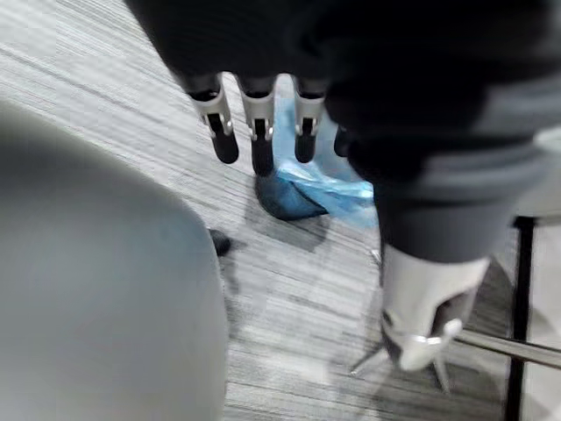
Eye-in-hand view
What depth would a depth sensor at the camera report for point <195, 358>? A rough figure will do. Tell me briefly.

About 12 cm.

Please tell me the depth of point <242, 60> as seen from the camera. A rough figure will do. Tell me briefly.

Somewhere near 7 cm.

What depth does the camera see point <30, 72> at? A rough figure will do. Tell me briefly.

Approximately 48 cm.

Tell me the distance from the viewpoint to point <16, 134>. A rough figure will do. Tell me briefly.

9 cm, roughly.

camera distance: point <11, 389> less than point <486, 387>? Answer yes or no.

Yes.

